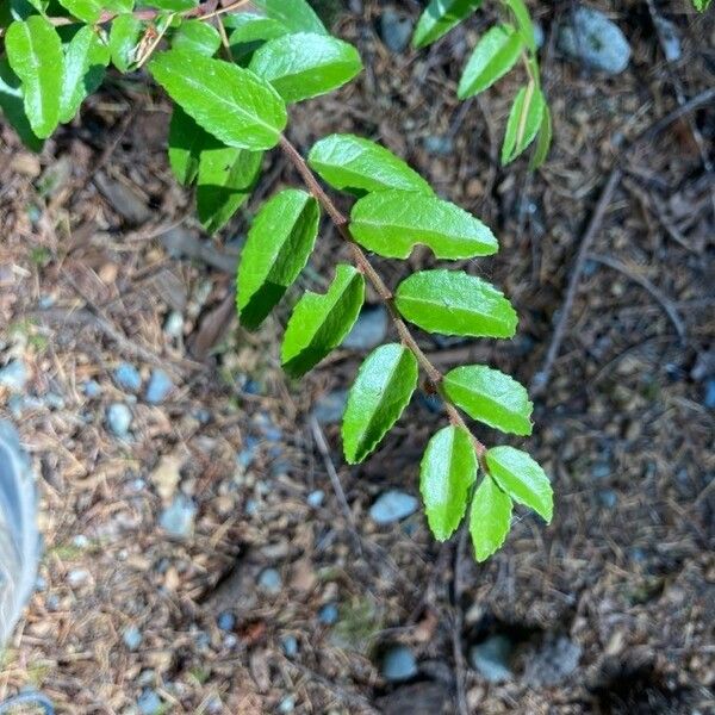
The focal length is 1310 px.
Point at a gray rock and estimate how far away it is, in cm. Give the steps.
Location: (595, 41)
Endpoints: (567, 22), (627, 64)
Size in pixels = sqrt((627 - 567)^2 + (64 - 22)^2) = 73 px
True size: about 4.8 cm
Depth = focal length * true size / size in pixels = 1310 * 4.8 / 73 = 86.1 cm
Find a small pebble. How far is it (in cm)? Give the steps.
Location: (392, 507)
Endpoints: (370, 514), (416, 499)
Size in pixels = sqrt((416 - 370)^2 + (514 - 499)^2) = 48 px
True size: about 3.1 cm
Depth = focal length * true size / size in pixels = 1310 * 3.1 / 48 = 84.6 cm
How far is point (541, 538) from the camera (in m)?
0.862
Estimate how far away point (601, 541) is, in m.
0.872
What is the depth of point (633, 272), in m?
0.873
